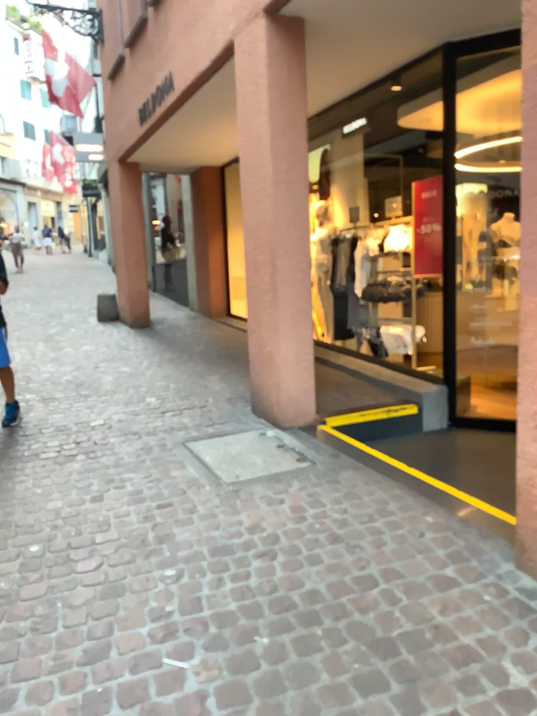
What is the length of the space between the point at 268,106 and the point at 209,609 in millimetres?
2983

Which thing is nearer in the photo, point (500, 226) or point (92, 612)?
point (92, 612)

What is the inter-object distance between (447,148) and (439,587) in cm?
333

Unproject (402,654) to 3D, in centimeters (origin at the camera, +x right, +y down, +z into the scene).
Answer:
(41, 92, 177)

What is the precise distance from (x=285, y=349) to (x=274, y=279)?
47 centimetres

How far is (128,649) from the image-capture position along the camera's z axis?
1.84 meters

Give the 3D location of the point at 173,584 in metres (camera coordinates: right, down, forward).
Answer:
(-0.35, 0.87, 2.17)

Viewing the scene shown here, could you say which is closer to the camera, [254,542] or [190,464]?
[254,542]

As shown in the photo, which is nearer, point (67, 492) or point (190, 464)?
point (67, 492)

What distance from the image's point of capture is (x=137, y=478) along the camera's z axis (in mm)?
3170

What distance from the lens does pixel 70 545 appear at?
2.48 metres

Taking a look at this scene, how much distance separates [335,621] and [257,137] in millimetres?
3009

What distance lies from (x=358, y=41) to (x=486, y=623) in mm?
3724

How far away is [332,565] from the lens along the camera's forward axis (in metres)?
2.26

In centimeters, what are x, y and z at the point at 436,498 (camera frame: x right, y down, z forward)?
(81, 71, 280)

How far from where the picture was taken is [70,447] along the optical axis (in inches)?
144

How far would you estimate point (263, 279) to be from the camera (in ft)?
12.6

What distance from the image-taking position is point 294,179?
3.77 metres

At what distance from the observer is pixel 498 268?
4281 mm

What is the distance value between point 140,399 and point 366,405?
1774mm

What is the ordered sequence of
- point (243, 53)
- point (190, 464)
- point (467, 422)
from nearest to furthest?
1. point (190, 464)
2. point (243, 53)
3. point (467, 422)

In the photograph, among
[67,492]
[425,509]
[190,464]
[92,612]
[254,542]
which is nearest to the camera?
[92,612]

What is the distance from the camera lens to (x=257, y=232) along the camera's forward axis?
12.6ft
